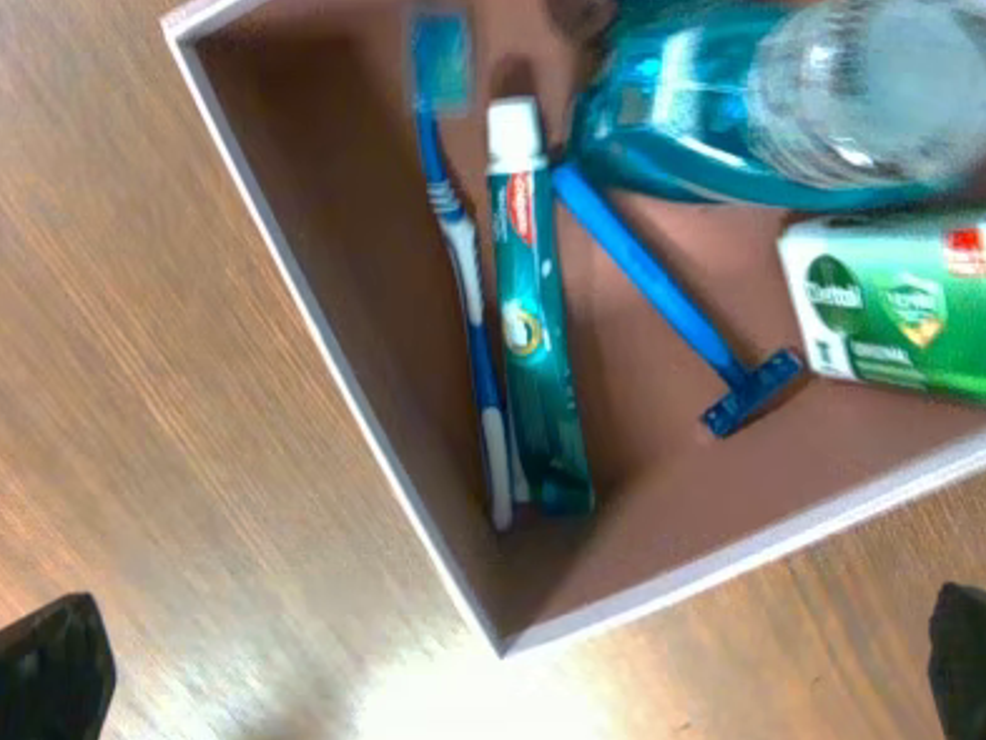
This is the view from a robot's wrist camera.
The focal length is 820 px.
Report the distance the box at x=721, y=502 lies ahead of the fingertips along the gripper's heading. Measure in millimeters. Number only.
144
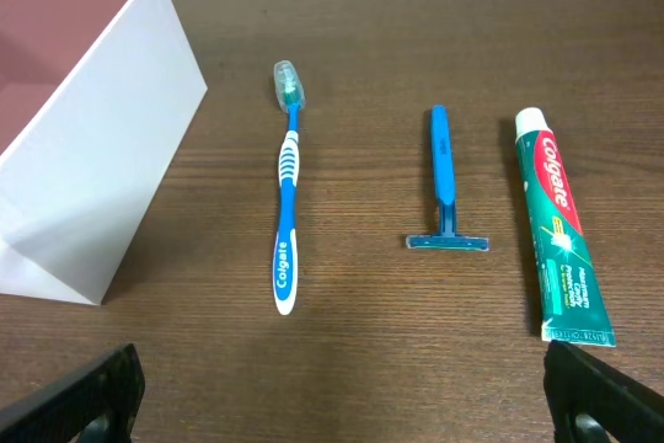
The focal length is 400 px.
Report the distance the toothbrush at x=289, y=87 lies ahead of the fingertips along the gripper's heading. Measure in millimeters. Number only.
228
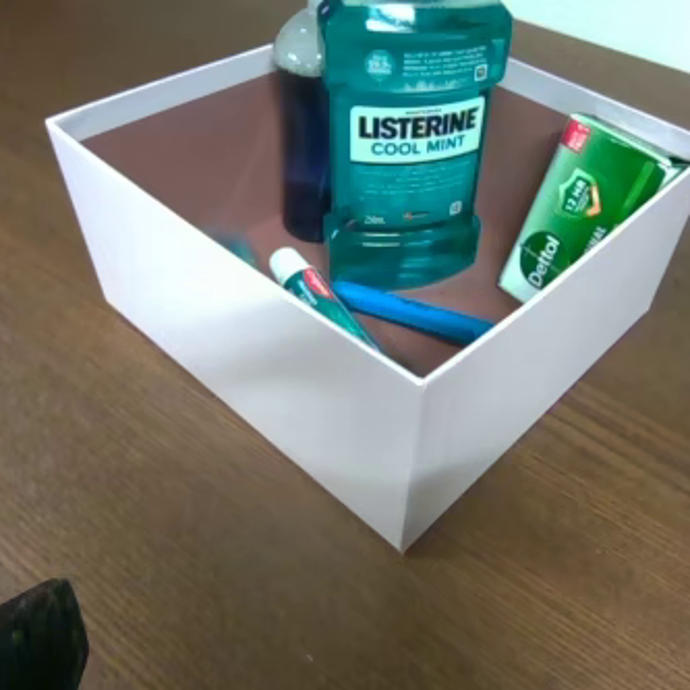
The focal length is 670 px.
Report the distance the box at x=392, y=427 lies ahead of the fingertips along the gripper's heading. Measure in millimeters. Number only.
100
